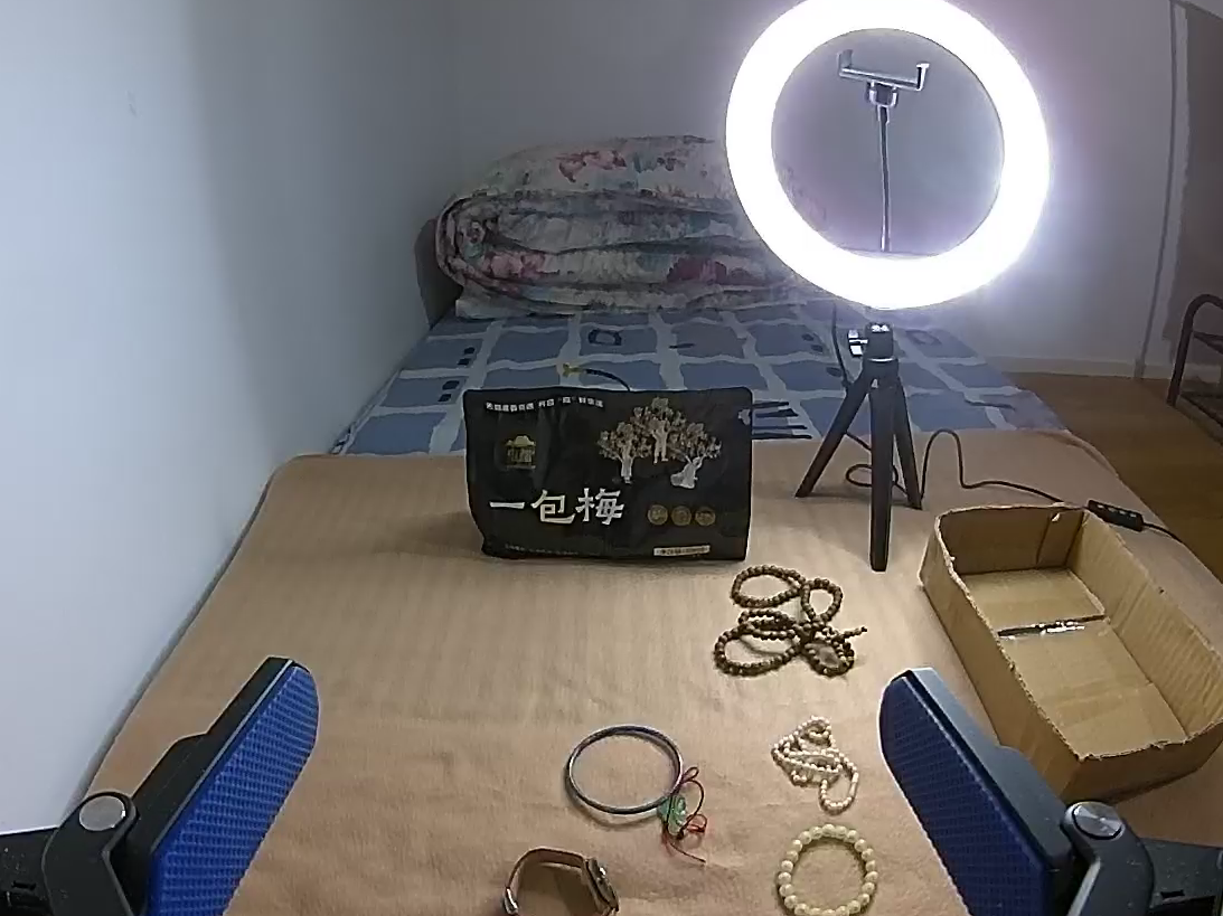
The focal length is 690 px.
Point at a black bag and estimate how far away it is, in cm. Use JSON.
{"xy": [567, 472], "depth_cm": 57.1}
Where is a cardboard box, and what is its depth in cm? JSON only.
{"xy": [1090, 669], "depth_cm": 40.6}
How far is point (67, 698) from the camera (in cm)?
37.0
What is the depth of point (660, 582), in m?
0.562
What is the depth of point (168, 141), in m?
0.482
